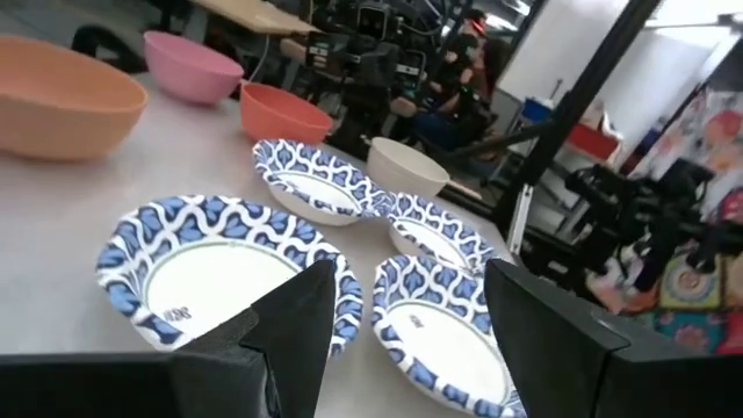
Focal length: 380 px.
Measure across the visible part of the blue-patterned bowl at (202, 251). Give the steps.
True span ≈ 18.4 cm
Opposite edges: (96, 269), (355, 278)
Apparent span = √((355 - 96)² + (278 - 269)²) = 259 px
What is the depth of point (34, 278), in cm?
23.9
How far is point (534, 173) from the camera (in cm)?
76.1
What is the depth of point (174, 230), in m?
0.306
